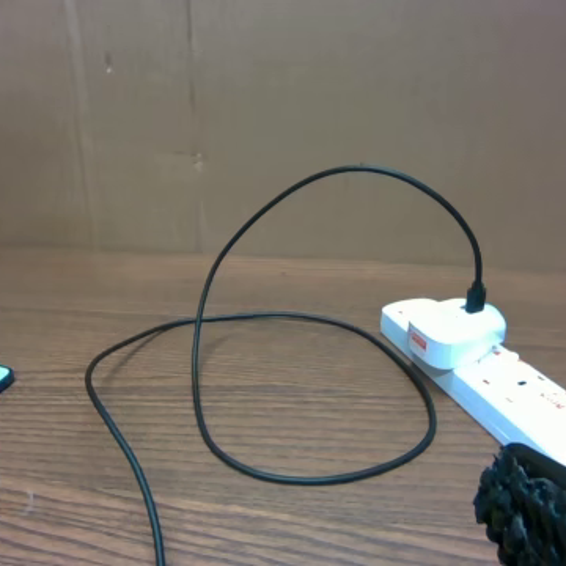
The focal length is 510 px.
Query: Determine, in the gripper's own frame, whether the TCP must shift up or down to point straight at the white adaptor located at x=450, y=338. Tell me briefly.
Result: It's down.
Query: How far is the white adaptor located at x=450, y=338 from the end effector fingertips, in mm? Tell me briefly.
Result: 313 mm from the fingertips.
